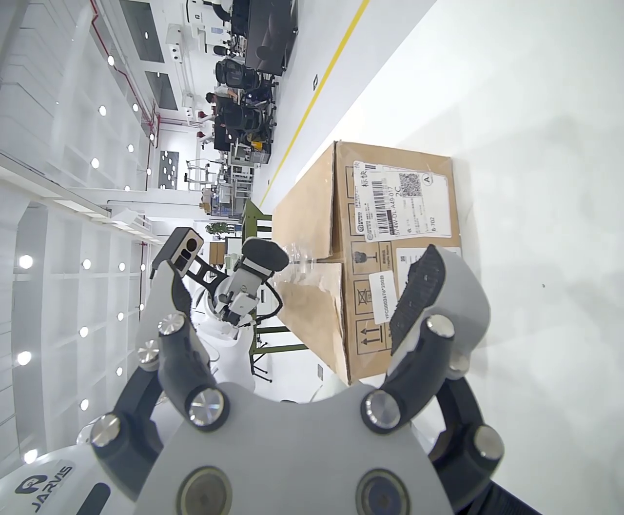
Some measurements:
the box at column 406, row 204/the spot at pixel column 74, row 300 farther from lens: the spot at pixel column 74, row 300
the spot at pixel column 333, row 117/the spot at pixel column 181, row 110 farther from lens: the spot at pixel column 181, row 110
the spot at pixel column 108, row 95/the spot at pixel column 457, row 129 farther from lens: the spot at pixel column 108, row 95
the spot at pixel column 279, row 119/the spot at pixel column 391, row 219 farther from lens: the spot at pixel column 279, row 119
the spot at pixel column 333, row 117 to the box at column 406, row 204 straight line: 2.07 meters
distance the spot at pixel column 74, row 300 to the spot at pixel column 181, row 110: 4.79 meters
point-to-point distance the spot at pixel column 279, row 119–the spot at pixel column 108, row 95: 3.70 meters
